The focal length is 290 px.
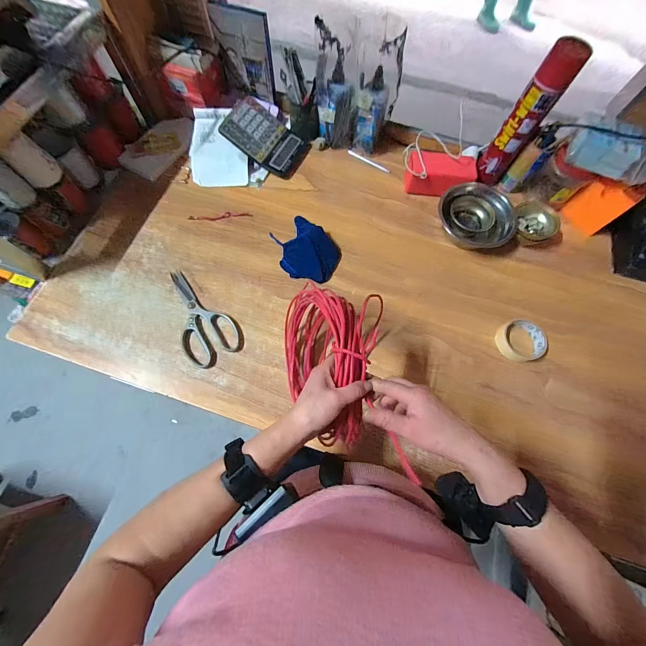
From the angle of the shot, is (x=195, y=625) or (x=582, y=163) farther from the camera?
(x=582, y=163)

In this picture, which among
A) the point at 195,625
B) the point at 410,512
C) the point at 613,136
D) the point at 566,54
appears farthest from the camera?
the point at 613,136

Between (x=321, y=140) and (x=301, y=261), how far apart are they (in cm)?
36.4

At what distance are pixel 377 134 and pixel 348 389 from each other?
0.668 meters

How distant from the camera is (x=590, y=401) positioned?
1.867ft

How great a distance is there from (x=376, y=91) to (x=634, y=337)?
0.788 m

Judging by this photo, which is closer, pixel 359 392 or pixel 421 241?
pixel 359 392

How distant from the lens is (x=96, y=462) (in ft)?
4.012

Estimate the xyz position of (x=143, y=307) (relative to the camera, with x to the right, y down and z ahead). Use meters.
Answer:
(-0.369, -0.031, 0.603)

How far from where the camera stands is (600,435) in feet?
1.807

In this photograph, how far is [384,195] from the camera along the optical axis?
2.351 ft

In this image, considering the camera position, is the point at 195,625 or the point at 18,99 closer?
the point at 195,625

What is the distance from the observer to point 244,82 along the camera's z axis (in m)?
0.752

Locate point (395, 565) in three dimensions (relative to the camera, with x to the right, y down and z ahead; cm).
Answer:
(5.2, 17.5, 21.0)

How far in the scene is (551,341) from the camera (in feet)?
1.979

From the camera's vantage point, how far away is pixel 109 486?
3.901 feet

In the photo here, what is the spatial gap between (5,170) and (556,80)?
3.355 feet

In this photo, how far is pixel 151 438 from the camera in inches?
49.24

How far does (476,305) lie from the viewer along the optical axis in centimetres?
62.9

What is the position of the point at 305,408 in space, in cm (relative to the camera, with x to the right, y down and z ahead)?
(-2.0, 9.9, 33.9)

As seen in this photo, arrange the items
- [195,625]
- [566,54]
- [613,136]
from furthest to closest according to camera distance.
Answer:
1. [613,136]
2. [566,54]
3. [195,625]

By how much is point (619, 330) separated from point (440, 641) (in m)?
0.771

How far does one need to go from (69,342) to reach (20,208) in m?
0.286
